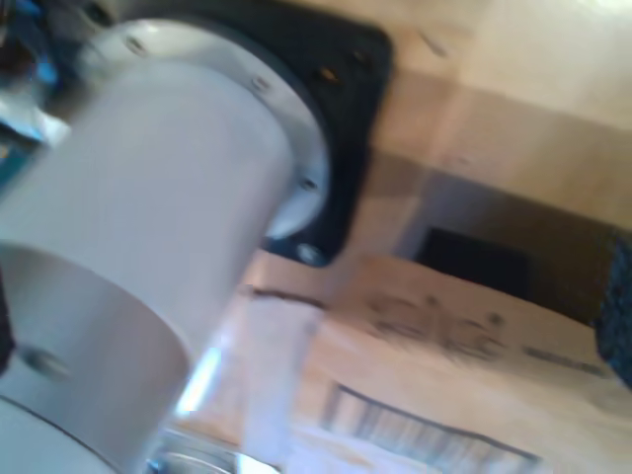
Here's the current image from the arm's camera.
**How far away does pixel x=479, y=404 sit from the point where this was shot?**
21.5 centimetres.

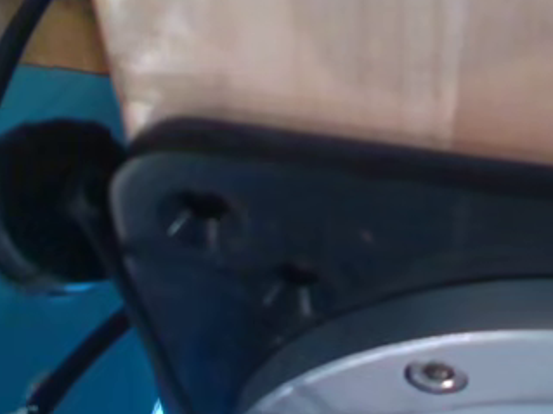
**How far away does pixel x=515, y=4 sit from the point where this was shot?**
10.7 centimetres.

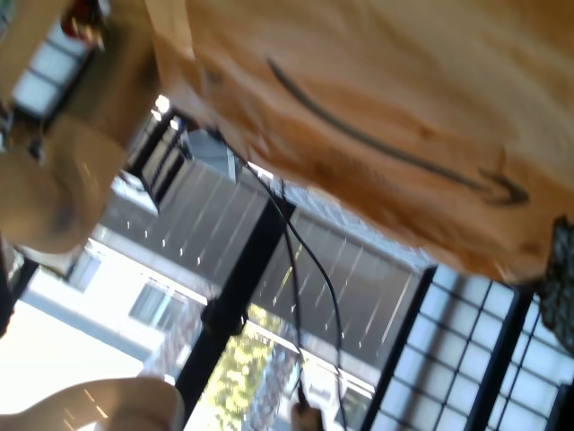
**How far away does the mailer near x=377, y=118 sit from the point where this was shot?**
50.5 centimetres.

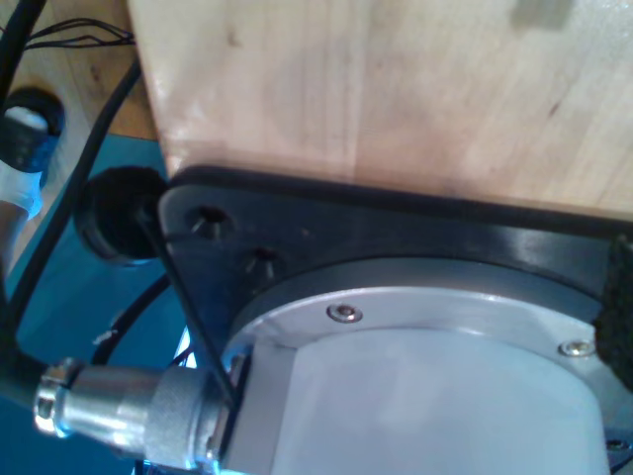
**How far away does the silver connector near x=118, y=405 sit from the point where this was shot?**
15.1 centimetres.

